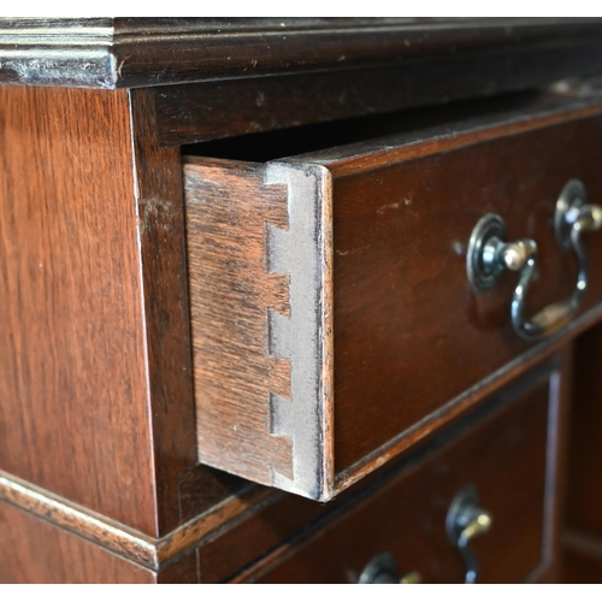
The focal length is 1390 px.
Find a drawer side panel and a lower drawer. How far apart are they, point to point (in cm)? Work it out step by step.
Drawer side panel: pixel (259, 323), depth ~ 41.4 cm
Lower drawer: pixel (429, 501), depth ~ 56.0 cm
Difference in the image plane ~ 9.8 cm
Depth difference = 56.0 - 41.4 = 14.6 cm
Total distance = sqrt(difference in the image plane**2 + depth difference**2) = sqrt(9.8**2 + 14.6**2) = 17.6 cm
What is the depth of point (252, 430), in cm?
42.7
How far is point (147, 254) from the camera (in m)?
0.415
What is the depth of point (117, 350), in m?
0.428
